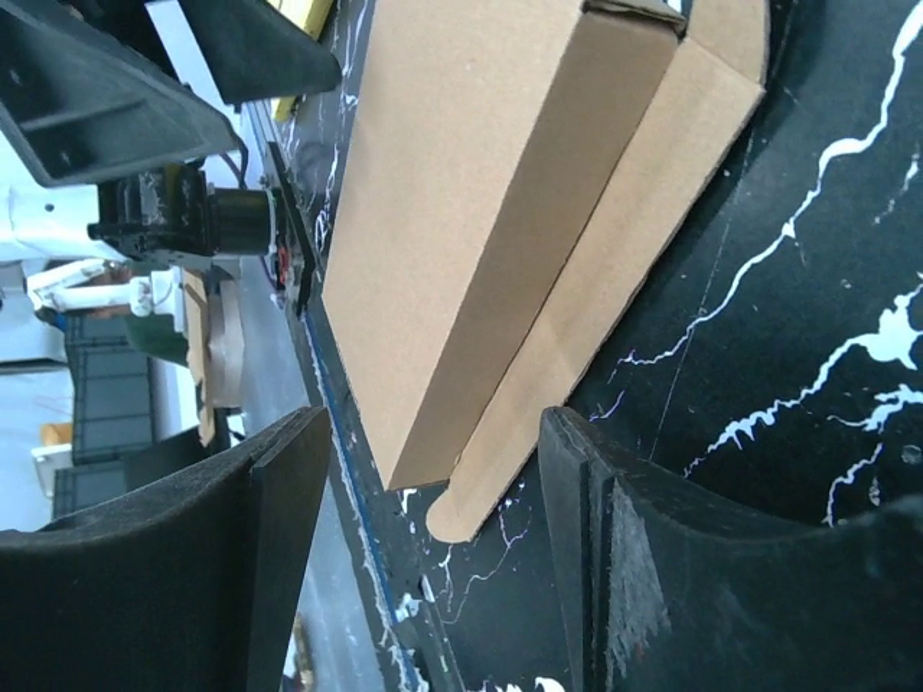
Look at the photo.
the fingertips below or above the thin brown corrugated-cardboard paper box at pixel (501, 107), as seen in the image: below
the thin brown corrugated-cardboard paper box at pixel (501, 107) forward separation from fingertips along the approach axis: 6 cm
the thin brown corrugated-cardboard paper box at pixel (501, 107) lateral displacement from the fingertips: 2 cm to the right
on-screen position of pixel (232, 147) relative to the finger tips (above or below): above
